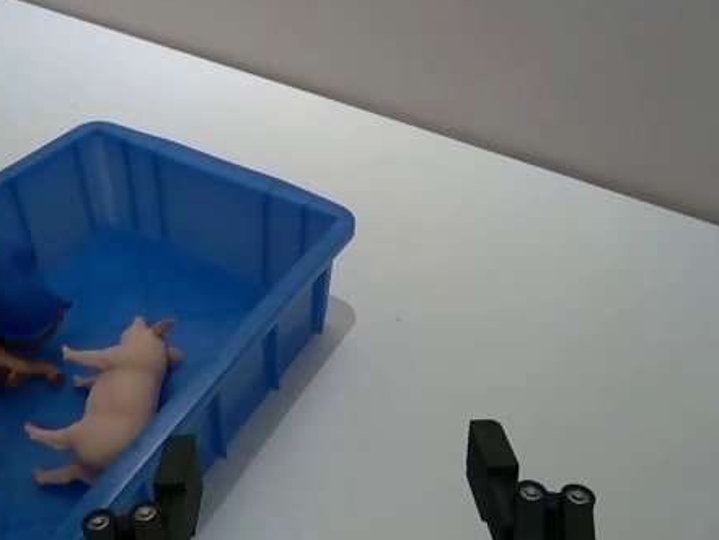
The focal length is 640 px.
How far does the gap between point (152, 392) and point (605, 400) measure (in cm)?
23.5

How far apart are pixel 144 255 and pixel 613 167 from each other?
0.358 metres

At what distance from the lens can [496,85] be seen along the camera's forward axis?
1.697ft

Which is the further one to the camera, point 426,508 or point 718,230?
point 718,230

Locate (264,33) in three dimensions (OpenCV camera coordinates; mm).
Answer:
(-86, -215, 582)

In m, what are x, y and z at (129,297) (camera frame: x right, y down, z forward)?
(-0.133, 0.016, 0.364)

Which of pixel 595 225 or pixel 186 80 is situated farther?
pixel 186 80

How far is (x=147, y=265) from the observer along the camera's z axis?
38.5 centimetres

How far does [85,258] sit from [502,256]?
26.7 cm

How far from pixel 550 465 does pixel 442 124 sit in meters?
0.327

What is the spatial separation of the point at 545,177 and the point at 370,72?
6.78 inches

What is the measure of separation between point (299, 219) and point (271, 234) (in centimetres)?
2.4

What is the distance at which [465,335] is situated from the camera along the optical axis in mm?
375

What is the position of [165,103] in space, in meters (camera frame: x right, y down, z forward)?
(-0.167, -0.143, 0.545)

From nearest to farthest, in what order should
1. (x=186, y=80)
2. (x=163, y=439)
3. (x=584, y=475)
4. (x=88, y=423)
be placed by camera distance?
1. (x=163, y=439)
2. (x=88, y=423)
3. (x=584, y=475)
4. (x=186, y=80)

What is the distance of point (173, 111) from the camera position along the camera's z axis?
0.534 metres

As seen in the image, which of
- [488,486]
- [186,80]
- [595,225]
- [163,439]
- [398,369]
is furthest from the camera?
[186,80]

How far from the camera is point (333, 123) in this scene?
1.800 feet

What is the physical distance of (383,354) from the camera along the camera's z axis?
35.7cm

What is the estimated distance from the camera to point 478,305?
39.5cm

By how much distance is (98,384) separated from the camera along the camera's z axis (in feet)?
0.954

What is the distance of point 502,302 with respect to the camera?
400 mm

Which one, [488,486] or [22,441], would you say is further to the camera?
[22,441]
